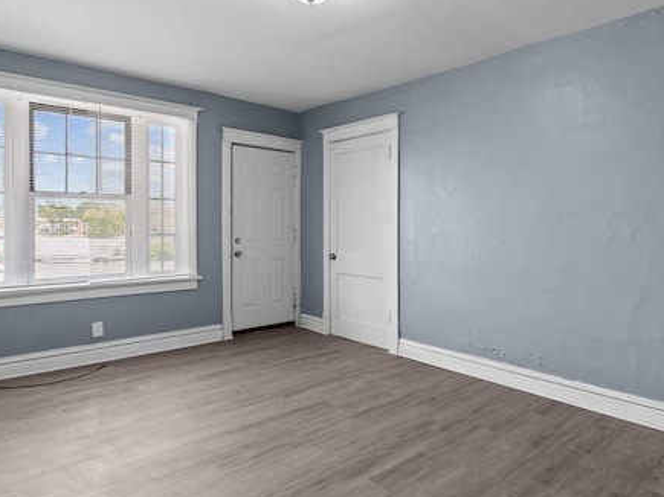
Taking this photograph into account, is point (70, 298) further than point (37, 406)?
Yes

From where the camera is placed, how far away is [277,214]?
552cm

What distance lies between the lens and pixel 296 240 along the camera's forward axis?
569 centimetres

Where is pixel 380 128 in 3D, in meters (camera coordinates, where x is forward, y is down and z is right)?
(4.62, -1.21, 0.49)

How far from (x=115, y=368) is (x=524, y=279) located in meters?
3.47

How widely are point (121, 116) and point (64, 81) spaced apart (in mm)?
535

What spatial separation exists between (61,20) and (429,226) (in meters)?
3.24

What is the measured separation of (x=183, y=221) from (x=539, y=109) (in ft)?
11.3

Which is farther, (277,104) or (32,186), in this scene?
(277,104)

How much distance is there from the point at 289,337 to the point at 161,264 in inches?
61.3

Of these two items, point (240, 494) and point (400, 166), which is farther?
point (400, 166)

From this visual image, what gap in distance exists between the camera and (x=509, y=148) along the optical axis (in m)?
3.66

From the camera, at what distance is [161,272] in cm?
465

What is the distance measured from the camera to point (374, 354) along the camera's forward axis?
14.8ft

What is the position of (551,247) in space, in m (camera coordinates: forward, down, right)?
(3.43, -0.01, 1.63)

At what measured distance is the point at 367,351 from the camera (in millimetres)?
4621

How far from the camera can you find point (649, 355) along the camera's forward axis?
116 inches

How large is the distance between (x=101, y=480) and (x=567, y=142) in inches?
139

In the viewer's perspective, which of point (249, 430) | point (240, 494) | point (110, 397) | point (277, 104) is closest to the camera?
point (240, 494)

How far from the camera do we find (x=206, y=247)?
4.90 meters

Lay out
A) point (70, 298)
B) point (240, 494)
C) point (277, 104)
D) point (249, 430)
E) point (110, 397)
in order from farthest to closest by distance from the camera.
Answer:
1. point (277, 104)
2. point (70, 298)
3. point (110, 397)
4. point (249, 430)
5. point (240, 494)

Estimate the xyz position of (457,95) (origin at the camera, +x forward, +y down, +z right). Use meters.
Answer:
(4.00, -1.34, 1.09)

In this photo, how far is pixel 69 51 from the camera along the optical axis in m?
3.66
